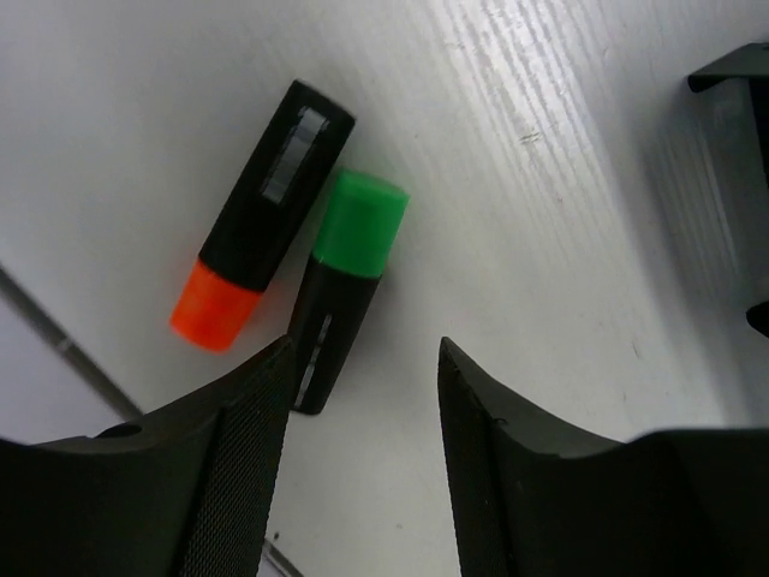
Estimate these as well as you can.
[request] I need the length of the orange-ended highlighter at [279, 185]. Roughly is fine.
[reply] 102mm
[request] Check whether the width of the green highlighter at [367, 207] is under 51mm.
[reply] yes
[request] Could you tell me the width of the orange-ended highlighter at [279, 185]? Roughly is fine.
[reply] 25mm
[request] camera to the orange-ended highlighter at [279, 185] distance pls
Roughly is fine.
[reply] 158mm
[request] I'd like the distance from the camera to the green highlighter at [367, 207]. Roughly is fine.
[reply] 159mm
